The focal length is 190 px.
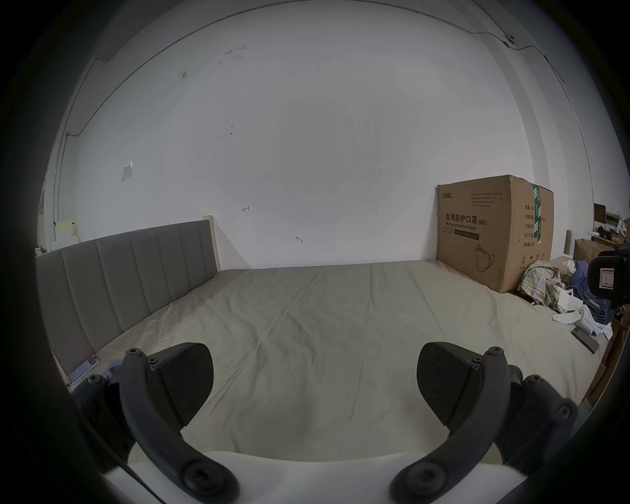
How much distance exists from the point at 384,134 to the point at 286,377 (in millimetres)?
1262

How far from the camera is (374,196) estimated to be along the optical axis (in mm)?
1051

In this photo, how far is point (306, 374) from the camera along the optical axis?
0.339 meters

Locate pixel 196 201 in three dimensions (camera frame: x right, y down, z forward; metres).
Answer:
(-0.851, -0.365, 1.121)

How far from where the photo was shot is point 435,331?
41.5cm

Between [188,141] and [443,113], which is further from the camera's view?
[188,141]

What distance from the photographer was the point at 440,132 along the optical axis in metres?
0.890

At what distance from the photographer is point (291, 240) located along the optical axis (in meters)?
1.144

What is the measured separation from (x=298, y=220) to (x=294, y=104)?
0.775 metres

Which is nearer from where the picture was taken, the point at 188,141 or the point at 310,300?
the point at 310,300

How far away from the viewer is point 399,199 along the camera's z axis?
1.044 metres

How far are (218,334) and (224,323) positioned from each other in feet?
0.221

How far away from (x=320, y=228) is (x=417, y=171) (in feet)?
2.391

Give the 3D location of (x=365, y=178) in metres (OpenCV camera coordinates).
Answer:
(0.298, -0.443, 1.031)

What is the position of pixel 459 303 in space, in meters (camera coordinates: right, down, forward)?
(0.522, 0.183, 0.525)

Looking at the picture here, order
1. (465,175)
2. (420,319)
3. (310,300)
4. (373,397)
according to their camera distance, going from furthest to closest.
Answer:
(465,175)
(310,300)
(420,319)
(373,397)

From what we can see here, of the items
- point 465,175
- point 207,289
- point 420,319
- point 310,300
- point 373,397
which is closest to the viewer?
point 373,397

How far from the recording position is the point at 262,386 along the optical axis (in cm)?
30.3

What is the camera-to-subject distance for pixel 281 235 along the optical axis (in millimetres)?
1140

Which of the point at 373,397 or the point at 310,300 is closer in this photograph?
the point at 373,397

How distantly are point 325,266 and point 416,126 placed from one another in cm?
109.4

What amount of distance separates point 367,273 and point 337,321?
466 mm

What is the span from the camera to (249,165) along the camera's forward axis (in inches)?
41.44
